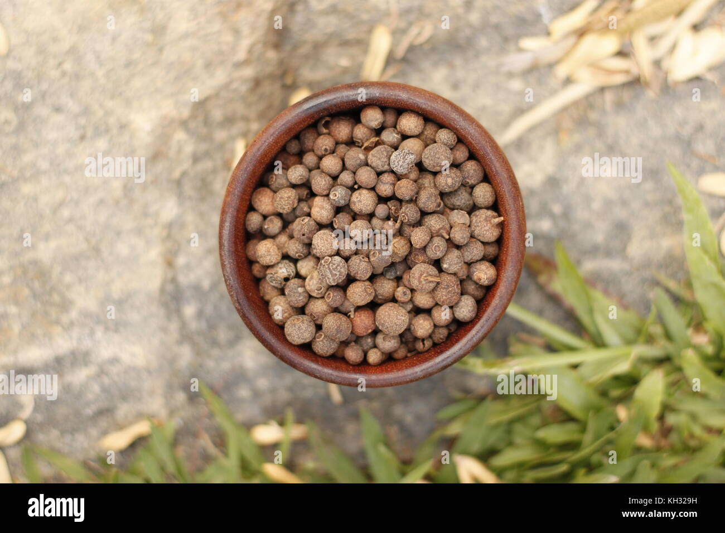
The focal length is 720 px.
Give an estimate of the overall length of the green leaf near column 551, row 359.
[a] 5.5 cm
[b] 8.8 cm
a
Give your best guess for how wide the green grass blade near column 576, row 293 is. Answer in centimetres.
0.7 cm
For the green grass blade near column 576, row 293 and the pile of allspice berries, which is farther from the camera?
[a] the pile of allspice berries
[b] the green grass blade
b
